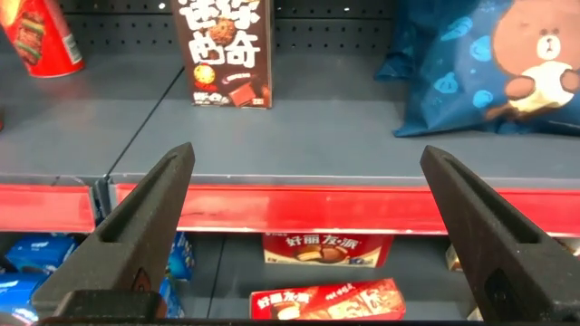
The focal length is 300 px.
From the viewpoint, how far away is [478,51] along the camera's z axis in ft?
0.824

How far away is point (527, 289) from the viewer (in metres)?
0.067

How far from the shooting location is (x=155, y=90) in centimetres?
37.4

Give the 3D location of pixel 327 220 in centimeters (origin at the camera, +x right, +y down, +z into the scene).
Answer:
(3.1, 4.7, 24.6)

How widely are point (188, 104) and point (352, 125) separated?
0.190m

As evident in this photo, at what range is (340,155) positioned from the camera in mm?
271

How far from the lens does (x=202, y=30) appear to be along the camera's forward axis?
11.48 inches

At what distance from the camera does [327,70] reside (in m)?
0.428

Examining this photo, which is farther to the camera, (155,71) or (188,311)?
(188,311)

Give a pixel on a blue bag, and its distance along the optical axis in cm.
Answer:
(490, 67), 24.9 cm

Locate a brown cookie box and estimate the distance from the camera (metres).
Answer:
(227, 50), 0.305 metres

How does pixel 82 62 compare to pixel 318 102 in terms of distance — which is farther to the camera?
pixel 82 62

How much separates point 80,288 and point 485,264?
102 mm

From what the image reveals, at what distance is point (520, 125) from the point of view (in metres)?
0.286

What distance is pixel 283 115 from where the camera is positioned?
1.075 feet

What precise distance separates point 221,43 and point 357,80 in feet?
0.627

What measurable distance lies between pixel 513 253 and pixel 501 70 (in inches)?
9.29

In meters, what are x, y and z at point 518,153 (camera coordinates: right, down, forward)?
(0.209, -0.009, 0.269)

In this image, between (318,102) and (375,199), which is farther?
(318,102)
